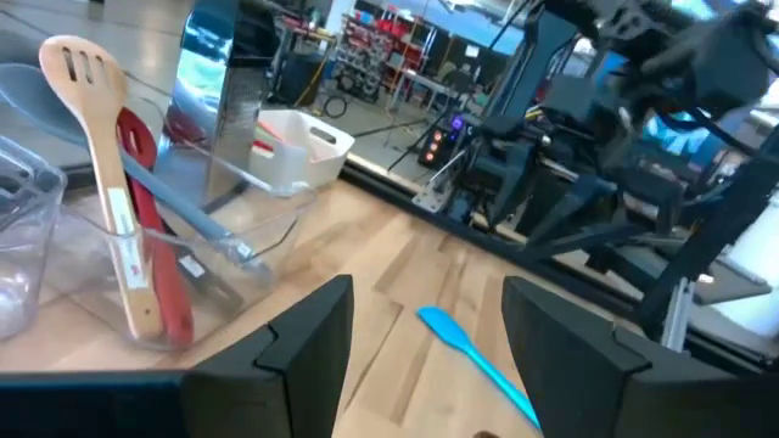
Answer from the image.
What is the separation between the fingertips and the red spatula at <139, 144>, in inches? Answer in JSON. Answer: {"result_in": 16.2}
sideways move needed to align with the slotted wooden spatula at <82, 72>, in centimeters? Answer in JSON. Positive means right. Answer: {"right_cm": -28.7}
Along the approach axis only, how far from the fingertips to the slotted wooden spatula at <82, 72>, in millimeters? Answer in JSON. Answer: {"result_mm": 272}
